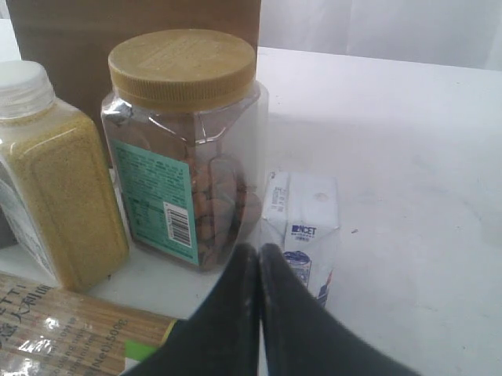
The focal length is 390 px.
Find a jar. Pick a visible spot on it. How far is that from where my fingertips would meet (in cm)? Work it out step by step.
Where the fingertips would meet: pixel (255, 279), depth ≈ 12.0 cm
Jar: pixel (183, 113), depth ≈ 23.9 cm
Forward = object depth - fingertip depth = 23.9 - 12.0 = 11.9 cm
Right of the fingertips ≈ -4.2 cm
Down from the fingertips ≈ -6.9 cm
Straight-line distance = √(forward² + right² + down²) = √(11.9² + (-4.2)² + (-6.9)²) = 14.4 cm
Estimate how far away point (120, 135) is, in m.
0.26
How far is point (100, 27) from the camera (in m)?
0.33
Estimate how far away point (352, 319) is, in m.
0.28
